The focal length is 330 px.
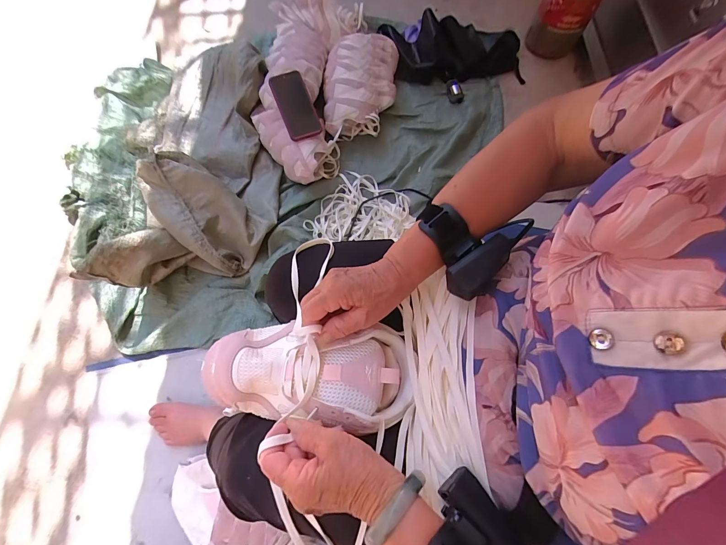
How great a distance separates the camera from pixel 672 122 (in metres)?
0.216

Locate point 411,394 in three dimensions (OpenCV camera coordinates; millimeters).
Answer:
(51, 131, 358)

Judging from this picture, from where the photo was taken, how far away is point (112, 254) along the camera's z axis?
64.9 centimetres

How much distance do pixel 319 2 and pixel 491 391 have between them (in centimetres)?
112.2

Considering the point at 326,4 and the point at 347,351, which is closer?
the point at 347,351

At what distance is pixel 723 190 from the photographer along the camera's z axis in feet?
0.579

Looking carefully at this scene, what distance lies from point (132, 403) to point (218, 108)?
77.5 cm

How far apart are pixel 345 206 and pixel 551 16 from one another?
819 millimetres

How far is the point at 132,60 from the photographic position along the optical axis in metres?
1.065

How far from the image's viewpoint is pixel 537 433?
23.1 cm

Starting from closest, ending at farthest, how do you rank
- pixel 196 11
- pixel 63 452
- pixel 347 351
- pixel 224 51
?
pixel 347 351, pixel 63 452, pixel 224 51, pixel 196 11

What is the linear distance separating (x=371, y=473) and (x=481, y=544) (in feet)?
0.310

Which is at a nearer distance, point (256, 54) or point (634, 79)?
point (634, 79)

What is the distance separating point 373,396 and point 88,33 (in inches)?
72.78

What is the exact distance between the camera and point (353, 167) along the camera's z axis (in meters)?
0.945

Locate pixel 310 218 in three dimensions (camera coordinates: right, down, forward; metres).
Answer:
(-0.135, -0.139, 0.835)

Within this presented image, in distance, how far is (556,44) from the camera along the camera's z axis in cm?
103.0

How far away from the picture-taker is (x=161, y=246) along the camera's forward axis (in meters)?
0.700

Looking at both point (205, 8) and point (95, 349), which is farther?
point (205, 8)

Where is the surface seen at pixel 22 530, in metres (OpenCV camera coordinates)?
(-0.665, 0.503, 0.627)

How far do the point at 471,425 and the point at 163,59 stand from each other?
1399 mm

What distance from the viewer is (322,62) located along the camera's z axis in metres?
0.950

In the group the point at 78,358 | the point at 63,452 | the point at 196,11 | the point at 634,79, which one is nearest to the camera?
the point at 634,79
